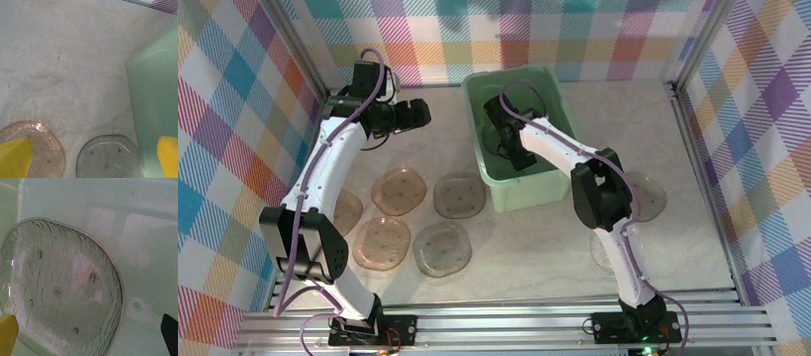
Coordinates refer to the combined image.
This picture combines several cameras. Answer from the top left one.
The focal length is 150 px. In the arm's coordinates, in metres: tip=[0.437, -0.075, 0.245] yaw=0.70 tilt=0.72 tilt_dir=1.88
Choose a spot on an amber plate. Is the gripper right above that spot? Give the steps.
Amber plate: pixel (43, 148)
Spot straight below the gripper: (59, 126)
Offset right in the image ≈ -0.029 m
Offset up in the image ≈ -0.041 m
Image right, in the arm's axes = (cos(yaw), sin(yaw)) = (cos(0.70), sin(0.70)) = (0.765, 0.644)
Image up, in the arm's axes = (-sin(yaw), cos(yaw)) = (-0.644, 0.765)
Move = offset right × image right + offset up × image up = -0.029 × (0.765, 0.644) + (-0.041) × (-0.644, 0.765) = (0.004, -0.050) m
Target = tip + move = (0.437, -0.075) + (0.004, -0.050) = (0.441, -0.125) m
Length of the move = √(0.004² + (-0.050)²) = 0.050 m
Lined up (within 0.02 m)? 0.050 ≥ 0.02, so no
